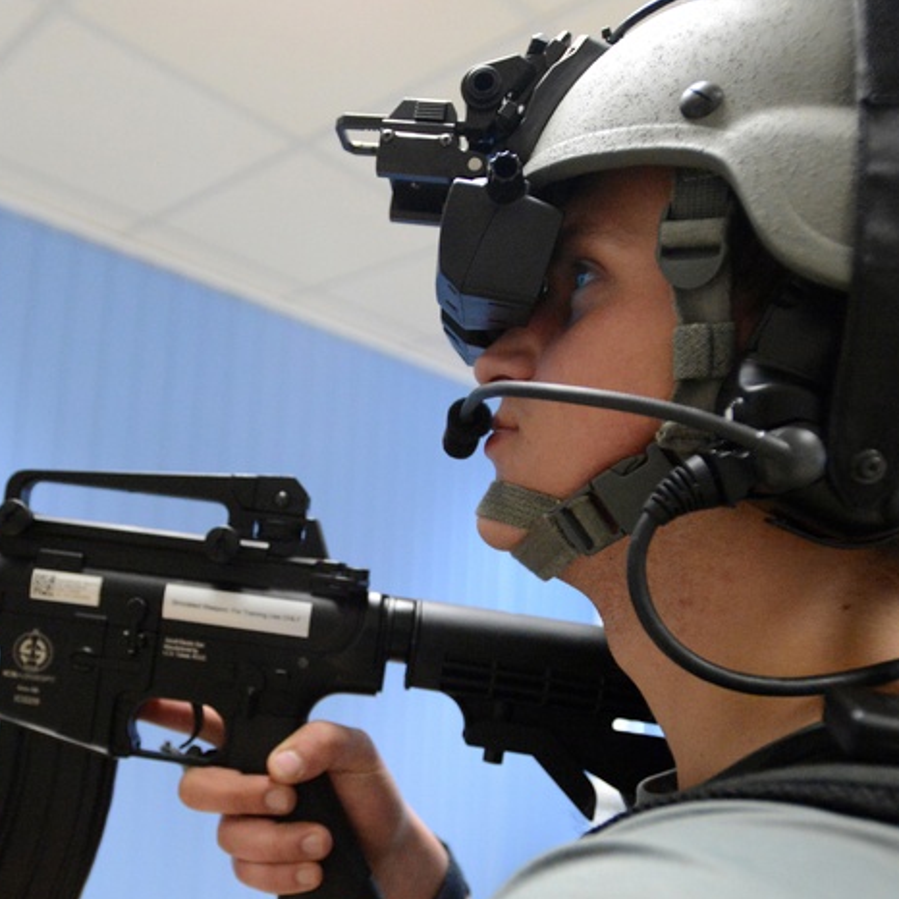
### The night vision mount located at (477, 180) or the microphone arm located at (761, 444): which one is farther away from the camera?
the night vision mount

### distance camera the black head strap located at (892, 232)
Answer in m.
0.321 m

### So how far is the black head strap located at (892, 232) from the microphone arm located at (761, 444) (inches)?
3.4 in

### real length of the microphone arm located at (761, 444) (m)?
0.130 m

